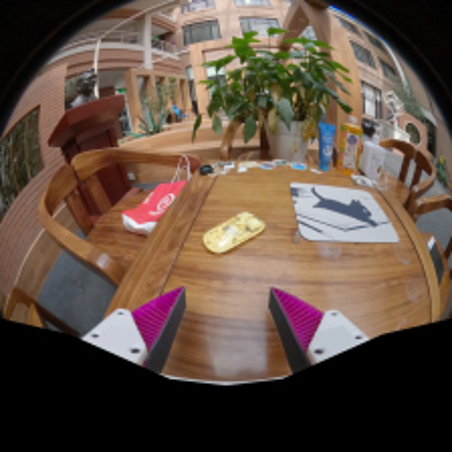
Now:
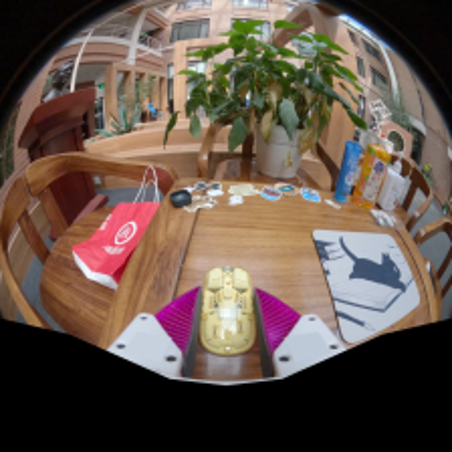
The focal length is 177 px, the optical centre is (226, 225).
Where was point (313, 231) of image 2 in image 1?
[291, 182]
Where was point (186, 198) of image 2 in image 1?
[210, 169]
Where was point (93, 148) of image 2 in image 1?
[127, 147]
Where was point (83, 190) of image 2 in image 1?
[120, 184]
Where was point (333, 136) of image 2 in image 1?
hidden
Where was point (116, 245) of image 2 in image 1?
[158, 210]
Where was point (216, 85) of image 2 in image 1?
[231, 90]
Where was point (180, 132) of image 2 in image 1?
[205, 131]
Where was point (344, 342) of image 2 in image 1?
[302, 238]
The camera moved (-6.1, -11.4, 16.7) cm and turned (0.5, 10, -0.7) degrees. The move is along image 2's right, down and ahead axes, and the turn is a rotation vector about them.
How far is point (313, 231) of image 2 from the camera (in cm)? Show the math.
Match in image 1: (291, 182)
Lens distortion: too large to triangulate
Depth by eye ≈ 28.8 cm
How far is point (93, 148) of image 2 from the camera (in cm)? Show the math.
Match in image 1: (127, 147)
Lens distortion: too large to triangulate
Depth by eye ≈ 165.9 cm
